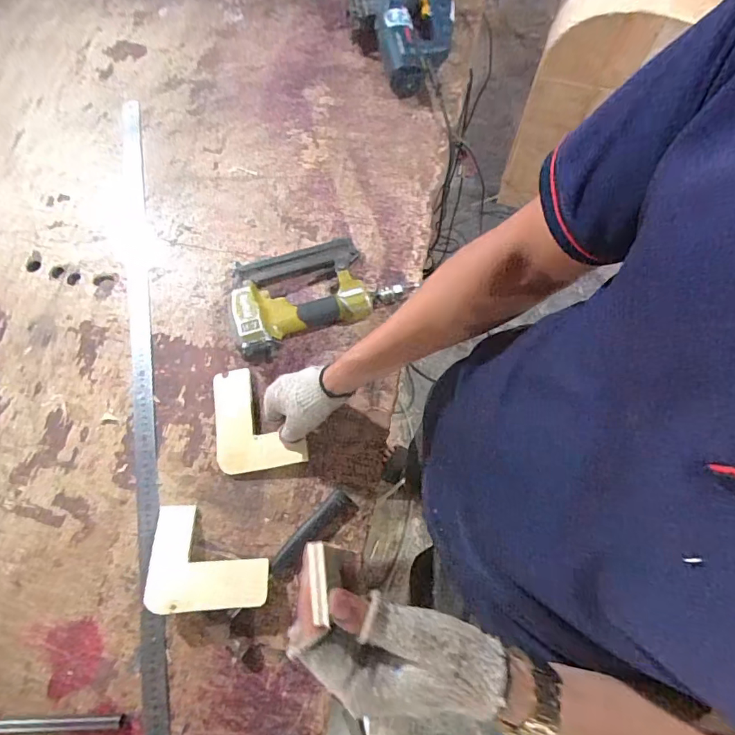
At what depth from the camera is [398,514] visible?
128.9 cm

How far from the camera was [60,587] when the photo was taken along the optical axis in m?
0.59

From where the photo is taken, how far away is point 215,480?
2.046 feet

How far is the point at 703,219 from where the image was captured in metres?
0.20

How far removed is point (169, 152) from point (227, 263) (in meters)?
0.23

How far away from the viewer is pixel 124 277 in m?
0.73

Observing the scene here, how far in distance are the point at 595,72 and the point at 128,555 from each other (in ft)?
4.31

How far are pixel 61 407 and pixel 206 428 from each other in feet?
0.70

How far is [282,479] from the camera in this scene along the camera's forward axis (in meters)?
0.62

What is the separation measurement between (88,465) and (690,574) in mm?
681

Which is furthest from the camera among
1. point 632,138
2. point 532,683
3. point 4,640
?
point 4,640

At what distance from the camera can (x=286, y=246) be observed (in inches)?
28.75

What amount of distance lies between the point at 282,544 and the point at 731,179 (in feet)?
1.86

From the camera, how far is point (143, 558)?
1.922ft

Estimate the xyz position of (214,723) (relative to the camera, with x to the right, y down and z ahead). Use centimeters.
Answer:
(-17.9, 41.5, 54.0)

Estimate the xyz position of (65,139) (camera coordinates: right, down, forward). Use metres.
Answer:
(-0.520, -0.393, 0.798)

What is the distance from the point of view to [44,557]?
603mm

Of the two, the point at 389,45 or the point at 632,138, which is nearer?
the point at 632,138

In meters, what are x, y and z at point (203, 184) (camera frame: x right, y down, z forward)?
(-0.271, -0.303, 0.767)

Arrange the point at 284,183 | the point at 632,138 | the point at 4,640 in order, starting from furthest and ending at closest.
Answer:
the point at 284,183 → the point at 4,640 → the point at 632,138

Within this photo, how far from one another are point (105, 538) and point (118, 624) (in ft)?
0.35

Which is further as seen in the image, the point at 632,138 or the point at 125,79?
the point at 125,79

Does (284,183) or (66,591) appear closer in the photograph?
(66,591)
